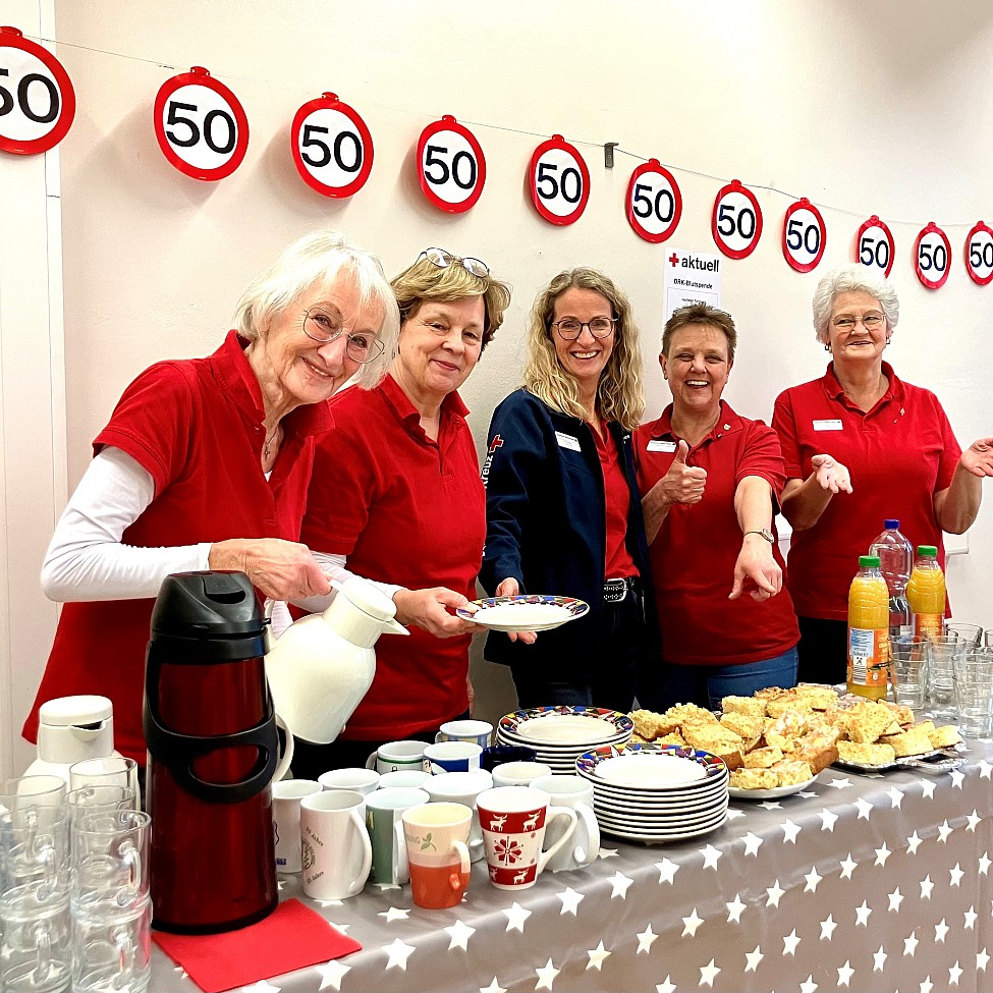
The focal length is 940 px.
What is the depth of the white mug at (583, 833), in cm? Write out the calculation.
Opposite edges: (554, 774), (574, 870)
Real span ≈ 12.2 cm
Span in pixels = √((574 - 554)² + (870 - 774)²) = 98 px
Distance from the camera = focal length · real span / span in pixels = 940 · 12.2 / 98 = 117.0 cm
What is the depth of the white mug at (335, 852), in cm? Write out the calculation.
Opposite edges: (334, 789), (338, 901)
Real span ≈ 13.0 cm
Span in pixels = √((338 - 334)² + (901 - 789)²) = 112 px
Distance from the camera = focal length · real span / span in pixels = 940 · 13.0 / 112 = 109.1 cm
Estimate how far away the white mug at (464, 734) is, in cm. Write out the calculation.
Opposite edges: (435, 735), (491, 742)
Real span ≈ 8.6 cm
Span in pixels = √((491 - 435)² + (742 - 735)²) = 56 px
Distance from the camera = focal length · real span / span in pixels = 940 · 8.6 / 56 = 144.4 cm
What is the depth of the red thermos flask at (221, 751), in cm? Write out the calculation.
Opposite edges: (212, 571), (212, 933)
Real span ≈ 38.8 cm
Span in pixels = 933 - 571 = 362 px
Distance from the camera = focal length · real span / span in pixels = 940 · 38.8 / 362 = 100.8 cm
